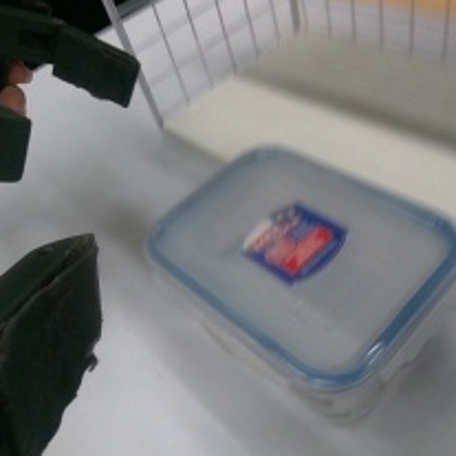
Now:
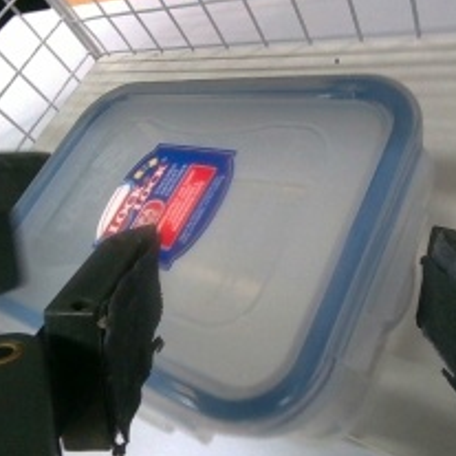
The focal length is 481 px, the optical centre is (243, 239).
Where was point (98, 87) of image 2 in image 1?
[296, 50]
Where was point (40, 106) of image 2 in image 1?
[233, 51]
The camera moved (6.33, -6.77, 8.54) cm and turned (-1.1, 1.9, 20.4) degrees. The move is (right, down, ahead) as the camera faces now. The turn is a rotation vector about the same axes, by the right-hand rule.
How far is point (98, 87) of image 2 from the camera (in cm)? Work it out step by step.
Same point in image 1: (296, 50)
Lens distortion: small
With the camera's turn undone = (296, 50) rotated by (1.1, -1.9, -20.4) degrees = (209, 36)
Disparity in x = 209 - 98 = 111 px
Pixels from centre = 209 - 243 = -34 px
Depth = (focal length * move right - pixels from centre * move ahead) / disparity = (481 * 6.33 - (-34) * 8.54) / 111 = (3044.73 - (-290.36)) / 111 = 3335.09 / 111 = 30.0 cm
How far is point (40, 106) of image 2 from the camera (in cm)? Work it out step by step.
Same point in image 1: (233, 51)
Lens distortion: small
With the camera's turn undone = (233, 51) rotated by (1.1, -1.9, -20.4) degrees = (150, 58)
Disparity in x = 150 - 40 = 110 px
Pixels from centre = 150 - 243 = -93 px
Depth = (focal length * move right - pixels from centre * move ahead) / disparity = (481 * 6.33 - (-93) * 8.54) / 110 = (3044.73 - (-794.22)) / 110 = 3838.95 / 110 = 34.9 cm
